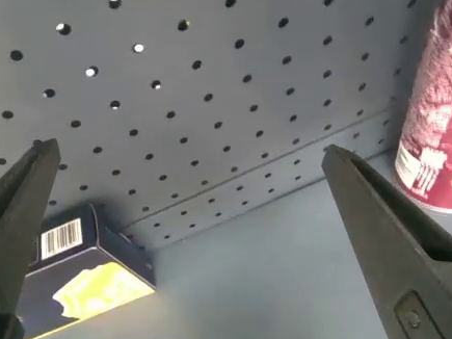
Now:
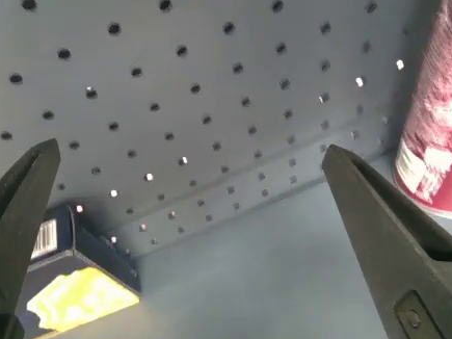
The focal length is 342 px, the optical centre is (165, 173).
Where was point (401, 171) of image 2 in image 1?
[399, 169]
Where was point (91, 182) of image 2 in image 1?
[112, 183]
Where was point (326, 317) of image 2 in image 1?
[329, 305]
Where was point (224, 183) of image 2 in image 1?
[233, 182]
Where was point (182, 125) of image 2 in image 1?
[196, 130]
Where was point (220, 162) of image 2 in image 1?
[230, 163]
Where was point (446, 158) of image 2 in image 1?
[439, 158]
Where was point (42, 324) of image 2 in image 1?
[65, 313]
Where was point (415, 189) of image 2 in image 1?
[411, 186]
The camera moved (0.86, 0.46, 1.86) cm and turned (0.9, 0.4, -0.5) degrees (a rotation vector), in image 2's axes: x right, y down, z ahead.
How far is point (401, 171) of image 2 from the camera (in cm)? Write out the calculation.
In image 1: (399, 169)
Lens distortion: small
With the camera's turn undone = (399, 169) rotated by (-0.9, -0.4, 0.5) degrees = (396, 176)
Shift in x = 396 − 401 = -5 px, too small to triangulate
Depth by eye ≈ 25.1 cm
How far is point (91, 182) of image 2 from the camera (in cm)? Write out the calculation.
In image 1: (112, 183)
Lens distortion: small
With the camera's turn undone = (112, 183) rotated by (-0.9, -0.4, 0.5) degrees = (109, 188)
Shift in x = 109 − 91 = 18 px
Pixels from centre = 109 − 165 = -56 px
Depth = (focal length × move right − pixels from centre × move ahead) ÷ shift = (342 × 0.86 − (-56) × 1.86) ÷ 18 = (294.12 − (-104.16)) ÷ 18 = 398.28 ÷ 18 = 22.1 cm
